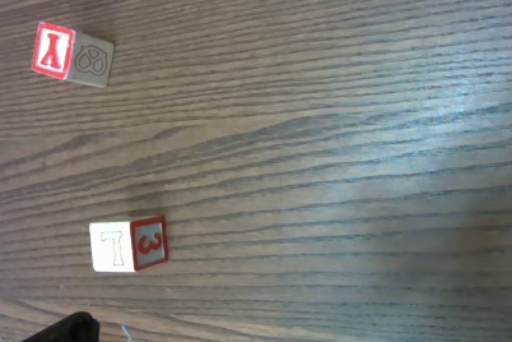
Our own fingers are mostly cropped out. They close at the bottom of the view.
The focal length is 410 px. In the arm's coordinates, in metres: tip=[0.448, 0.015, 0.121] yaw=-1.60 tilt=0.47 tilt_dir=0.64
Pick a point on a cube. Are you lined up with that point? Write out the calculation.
Cube: at (130, 243)
Where the gripper would land: (391, 237)
Gap right in the image ≈ -0.141 m
Gap up in the image ≈ -0.007 m
Image right, in the arm's axes = (cos(yaw), sin(yaw)) = (cos(-1.60), sin(-1.60)) = (-0.029, -1.000)
Image up, in the arm's axes = (-sin(yaw), cos(yaw)) = (1.000, -0.029)
Move = gap right × image right + gap up × image up = -0.141 × (-0.029, -1.000) + (-0.007) × (1.000, -0.029) = (-0.003, 0.141) m
Target = tip + move = (0.448, 0.015) + (-0.003, 0.141) = (0.445, 0.156) m
Distance to move = √((-0.003)² + 0.141²) = 0.141 m
Lined up (within 0.02 m)? 0.141 ≥ 0.02, so no
